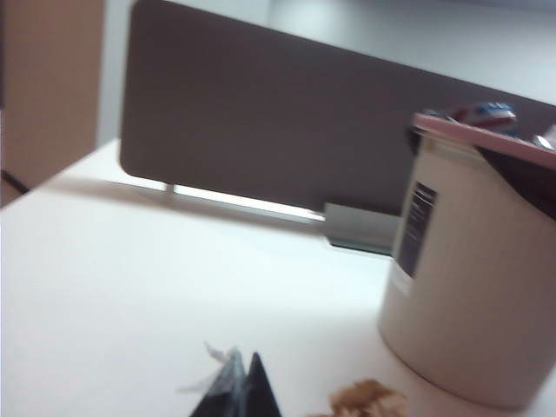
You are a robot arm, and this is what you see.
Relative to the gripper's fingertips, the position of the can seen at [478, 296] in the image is higher.
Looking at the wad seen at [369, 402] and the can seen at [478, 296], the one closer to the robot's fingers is the wad.
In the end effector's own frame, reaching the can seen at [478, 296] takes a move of 19.0 cm to the right, 17.5 cm down and 22.6 cm forward.
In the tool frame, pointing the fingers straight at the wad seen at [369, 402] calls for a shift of 7.7 cm to the right and 21.9 cm down.
